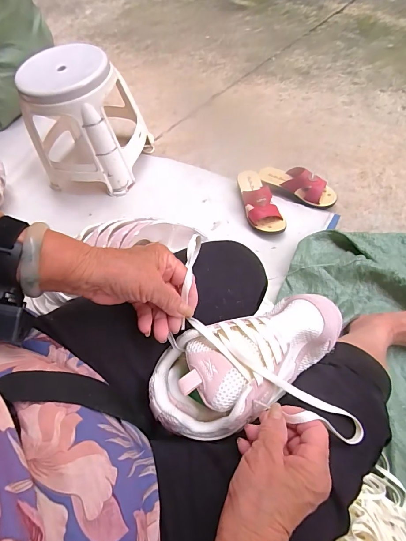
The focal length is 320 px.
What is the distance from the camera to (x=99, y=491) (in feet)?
0.73

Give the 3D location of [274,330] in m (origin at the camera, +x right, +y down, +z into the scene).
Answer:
(0.076, 0.064, 0.340)

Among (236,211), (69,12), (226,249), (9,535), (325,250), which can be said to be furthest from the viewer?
(69,12)

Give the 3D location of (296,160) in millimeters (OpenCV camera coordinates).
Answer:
(287, -338, 983)

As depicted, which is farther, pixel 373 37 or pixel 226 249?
pixel 373 37

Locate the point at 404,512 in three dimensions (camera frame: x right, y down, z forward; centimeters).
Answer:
(32.6, 39.1, 51.6)

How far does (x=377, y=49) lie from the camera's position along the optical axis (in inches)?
50.60

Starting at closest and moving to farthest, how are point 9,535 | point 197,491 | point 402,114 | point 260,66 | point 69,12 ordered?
1. point 9,535
2. point 197,491
3. point 402,114
4. point 260,66
5. point 69,12

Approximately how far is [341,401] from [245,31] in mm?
1690

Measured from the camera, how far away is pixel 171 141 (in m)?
1.10

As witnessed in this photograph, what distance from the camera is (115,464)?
252mm

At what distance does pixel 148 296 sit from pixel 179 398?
0.13 metres

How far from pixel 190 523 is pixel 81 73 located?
94.6 cm

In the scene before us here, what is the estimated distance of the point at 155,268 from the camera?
0.30 m

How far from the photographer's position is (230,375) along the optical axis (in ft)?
1.03

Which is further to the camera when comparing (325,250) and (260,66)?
(260,66)

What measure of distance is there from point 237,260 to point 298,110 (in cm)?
94.8

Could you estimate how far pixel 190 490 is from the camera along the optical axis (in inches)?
11.25

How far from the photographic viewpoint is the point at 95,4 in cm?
180.0

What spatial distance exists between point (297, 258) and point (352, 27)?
1.31 m

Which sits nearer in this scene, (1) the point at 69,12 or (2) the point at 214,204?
(2) the point at 214,204

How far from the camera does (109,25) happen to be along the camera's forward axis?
5.283ft

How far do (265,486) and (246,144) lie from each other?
1.03 metres
